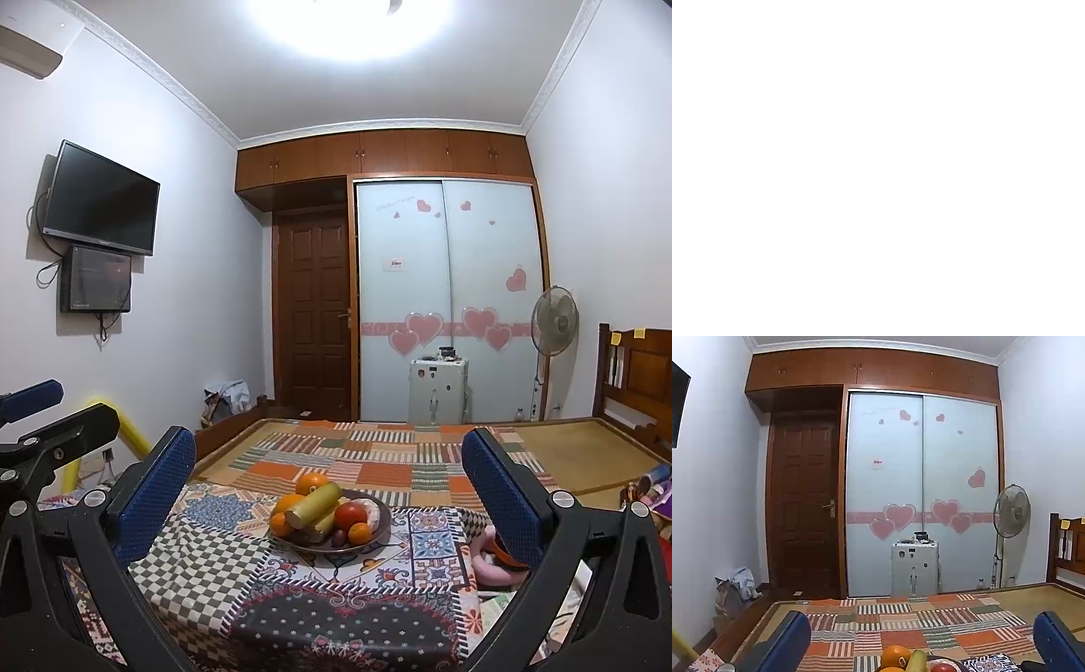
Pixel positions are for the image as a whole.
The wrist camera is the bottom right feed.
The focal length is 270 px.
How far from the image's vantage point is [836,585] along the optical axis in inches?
113.18

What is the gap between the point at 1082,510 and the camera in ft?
4.566

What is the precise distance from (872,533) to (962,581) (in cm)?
96.9

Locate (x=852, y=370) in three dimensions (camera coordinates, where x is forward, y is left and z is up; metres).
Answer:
(2.394, 0.287, 1.298)

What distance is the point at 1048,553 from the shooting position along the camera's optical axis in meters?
1.691

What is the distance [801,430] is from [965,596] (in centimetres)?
249.3

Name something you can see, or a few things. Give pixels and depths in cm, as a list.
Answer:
- fan [1012,511]: 193.4 cm
- white case [914,566]: 202.5 cm

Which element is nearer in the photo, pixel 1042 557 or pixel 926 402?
pixel 1042 557

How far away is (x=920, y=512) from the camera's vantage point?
7.994 feet

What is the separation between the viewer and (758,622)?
1153mm

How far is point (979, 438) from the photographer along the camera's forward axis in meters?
2.488

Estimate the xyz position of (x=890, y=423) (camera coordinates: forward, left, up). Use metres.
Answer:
(2.451, -0.094, 0.742)

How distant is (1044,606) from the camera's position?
1228 millimetres

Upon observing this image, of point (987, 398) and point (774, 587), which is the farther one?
point (774, 587)

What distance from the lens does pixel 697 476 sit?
162.3 centimetres

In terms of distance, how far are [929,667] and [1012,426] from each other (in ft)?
7.952

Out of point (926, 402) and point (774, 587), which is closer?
point (926, 402)

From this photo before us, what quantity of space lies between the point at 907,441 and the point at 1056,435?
131.0cm
